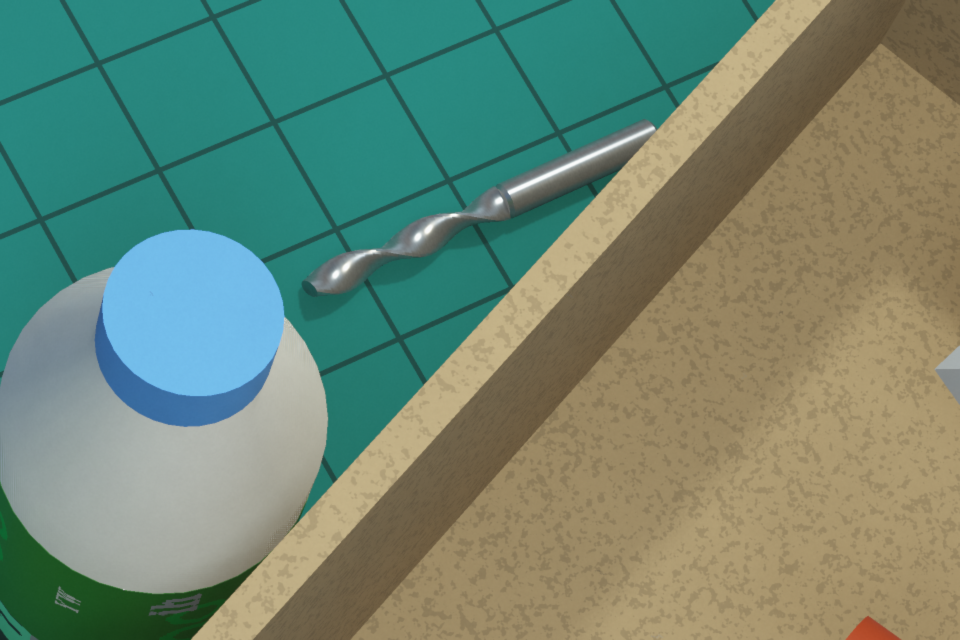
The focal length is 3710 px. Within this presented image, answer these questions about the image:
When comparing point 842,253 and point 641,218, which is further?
point 842,253

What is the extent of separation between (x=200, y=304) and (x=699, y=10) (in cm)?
23.4

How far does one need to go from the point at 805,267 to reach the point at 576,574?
0.089 m

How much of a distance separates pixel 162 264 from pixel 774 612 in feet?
0.639

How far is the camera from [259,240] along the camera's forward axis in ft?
2.530

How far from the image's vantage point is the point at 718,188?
2.422ft

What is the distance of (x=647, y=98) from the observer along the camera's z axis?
803mm

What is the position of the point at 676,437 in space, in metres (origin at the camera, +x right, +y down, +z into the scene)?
(0.041, 0.024, 0.767)

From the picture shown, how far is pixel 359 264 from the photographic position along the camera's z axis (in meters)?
0.766

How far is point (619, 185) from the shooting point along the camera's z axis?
65.5 cm

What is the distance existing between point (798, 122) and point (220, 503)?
0.664 ft

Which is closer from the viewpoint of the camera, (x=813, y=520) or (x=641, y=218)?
(x=641, y=218)

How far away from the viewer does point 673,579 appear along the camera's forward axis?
754 millimetres

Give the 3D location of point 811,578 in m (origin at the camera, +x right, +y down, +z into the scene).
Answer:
(0.068, 0.053, 0.760)

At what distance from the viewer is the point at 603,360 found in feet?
2.531

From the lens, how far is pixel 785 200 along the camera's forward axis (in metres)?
0.795
